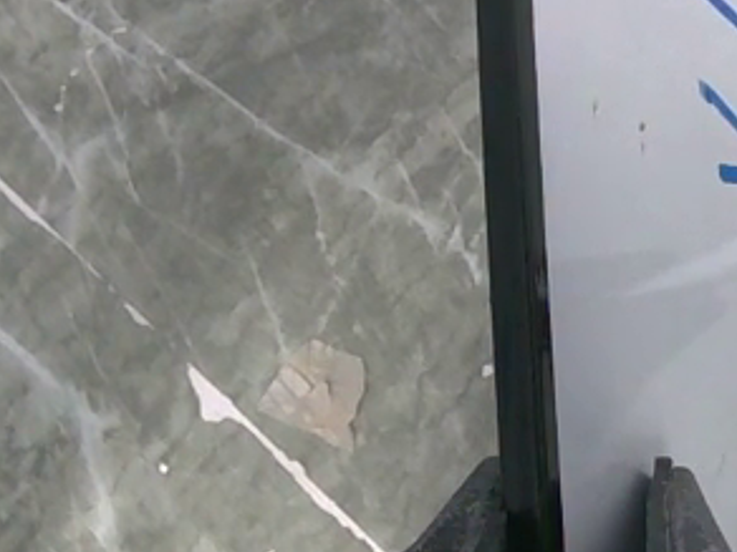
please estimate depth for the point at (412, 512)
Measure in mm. About 372 mm
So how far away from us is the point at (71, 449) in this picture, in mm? About 382 mm
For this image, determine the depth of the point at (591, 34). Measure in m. About 0.146 m
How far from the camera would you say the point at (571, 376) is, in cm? About 12.6 cm
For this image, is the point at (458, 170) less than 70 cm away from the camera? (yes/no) Yes
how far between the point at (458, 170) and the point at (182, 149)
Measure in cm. About 9.3 cm
